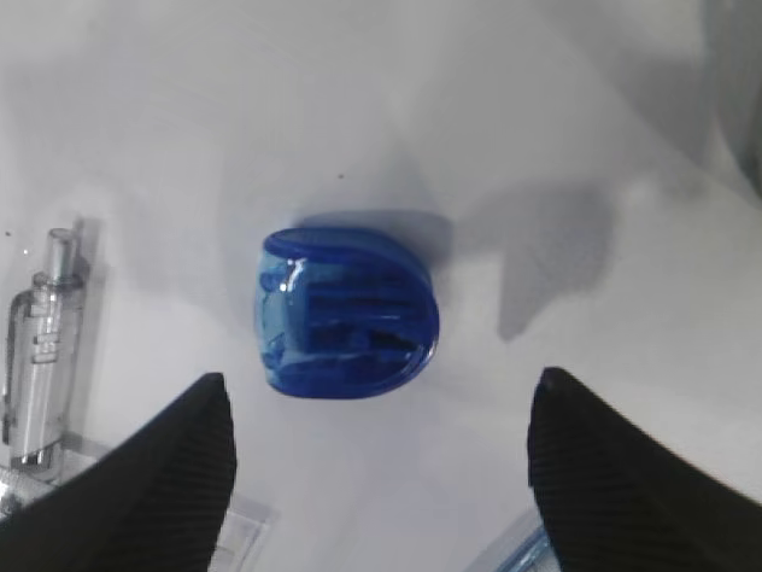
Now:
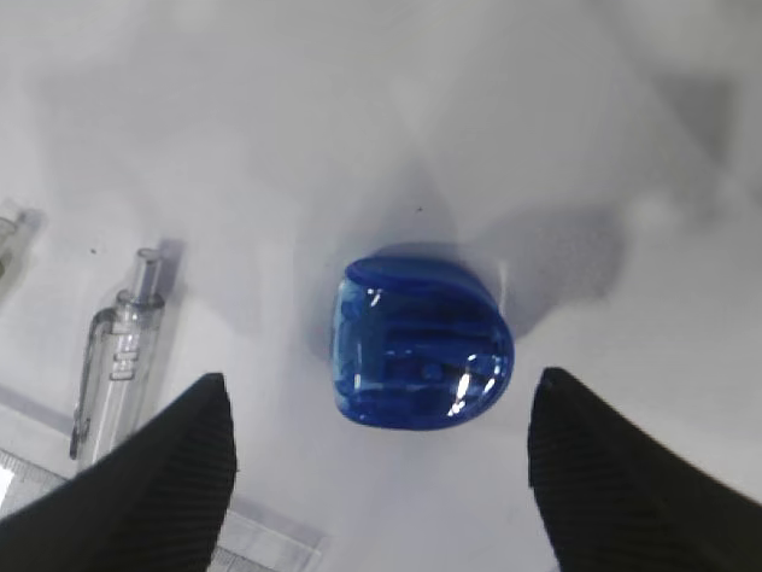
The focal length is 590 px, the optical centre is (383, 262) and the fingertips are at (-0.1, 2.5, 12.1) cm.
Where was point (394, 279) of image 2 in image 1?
[315, 248]
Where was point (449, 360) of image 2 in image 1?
[377, 327]
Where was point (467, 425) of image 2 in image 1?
[397, 391]
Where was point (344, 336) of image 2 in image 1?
[267, 308]
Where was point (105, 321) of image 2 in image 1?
[24, 304]
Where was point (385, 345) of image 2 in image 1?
[311, 316]
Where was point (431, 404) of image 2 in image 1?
[361, 373]
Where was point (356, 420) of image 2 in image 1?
[285, 392]
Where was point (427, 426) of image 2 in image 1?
[358, 395]
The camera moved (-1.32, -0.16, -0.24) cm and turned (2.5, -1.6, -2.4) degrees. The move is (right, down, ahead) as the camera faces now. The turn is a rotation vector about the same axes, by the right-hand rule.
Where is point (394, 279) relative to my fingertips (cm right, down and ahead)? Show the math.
In image 1: (315, 248)
Lens distortion: small
Without the rotation = (315, 248) rotated by (-2.5, 1.6, 2.4) degrees = (332, 271)
Parallax in x = 332 - 394 = -62 px
Pixels from centre = 332 - 383 = -51 px
Depth = (focal length * move right - pixels from centre * move ahead) / parallax = (590 * (-1.32) - (-51) * (-0.24)) / (-62) = (-778.8 - 12.24) / (-62) = -791.04 / (-62) = 12.8 cm
Right of the camera = (x - centre x) * depth / focal length = (394 - 383) * 12.8 / 590 = 0.2 cm
Down from the camera = (y - centre y) * depth / focal length = (279 - 262) * 12.8 / 590 = 0.4 cm
Offset = (right, down, depth) - fingertips = (0.2, 0.4, 12.8) - (-0.1, 2.5, 12.1) = (0.3, -2.1, 0.7) cm
Between the fingers? no
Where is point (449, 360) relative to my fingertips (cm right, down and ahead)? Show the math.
In image 1: (377, 327)
Lens distortion: small
Without the rotation = (377, 327) rotated by (-2.5, 1.6, 2.4) degrees = (390, 353)
Parallax in x = 390 - 449 = -59 px
Pixels from centre = 390 - 383 = 7 px
Depth = (focal length * move right - pixels from centre * move ahead) / parallax = (590 * (-1.32) - 7 * (-0.24)) / (-59) = (-778.8 - (-1.68)) / (-59) = -777.12 / (-59) = 13.2 cm
Right of the camera = (x - centre x) * depth / focal length = (449 - 383) * 13.2 / 590 = 1.5 cm
Down from the camera = (y - centre y) * depth / focal length = (360 - 262) * 13.2 / 590 = 2.2 cm
Offset = (right, down, depth) - fingertips = (1.5, 2.2, 13.2) - (-0.1, 2.5, 12.1) = (1.6, -0.3, 1.1) cm
Between the fingers? maybe
